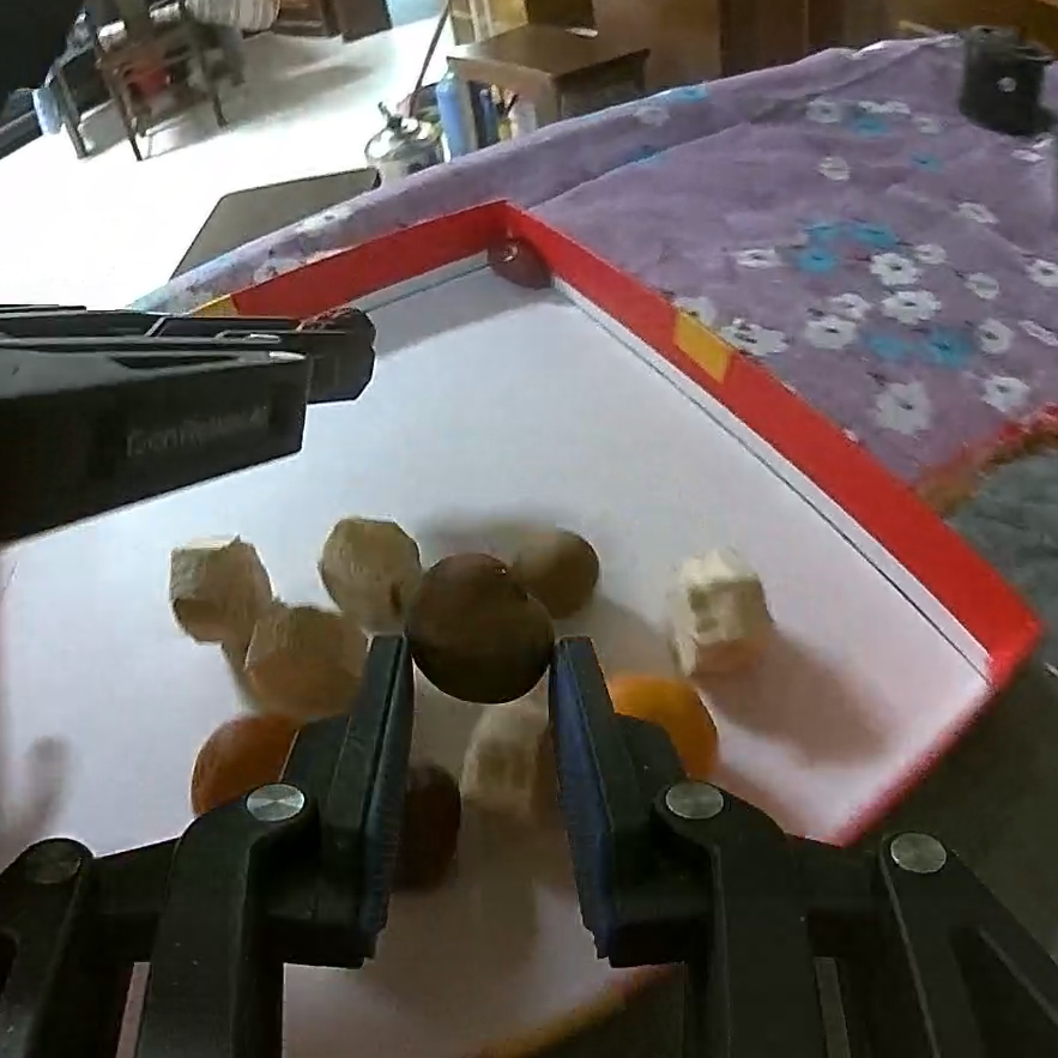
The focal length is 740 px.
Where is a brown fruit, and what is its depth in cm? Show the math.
Position in the image: (476, 630)
Edges: (424, 575), (528, 690)
Size in pixels = √((528 − 424)² + (690 − 575)²) = 155 px
Physical size ≈ 2.5 cm
Distance from the camera = focal length × physical size ÷ size in pixels = 740 × 2.5 ÷ 155 = 11.9 cm
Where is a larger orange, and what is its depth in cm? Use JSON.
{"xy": [670, 701], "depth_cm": 13.7}
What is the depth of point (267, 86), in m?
2.984
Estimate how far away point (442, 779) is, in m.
0.146
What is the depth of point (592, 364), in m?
0.255
